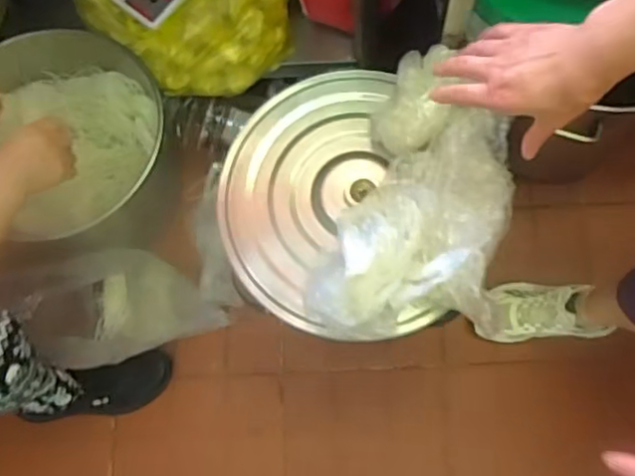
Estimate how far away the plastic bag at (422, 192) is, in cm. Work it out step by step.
Endpoints: (433, 46), (392, 336)
Actual size ≈ 35.5 cm
Apparent size = √((433 − 392)² + (336 − 46)²) = 293 px
Focal length ≈ 640 px
Depth = focal length × actual size ÷ apparent size = 640 × 35.5 ÷ 293 = 77.5 cm
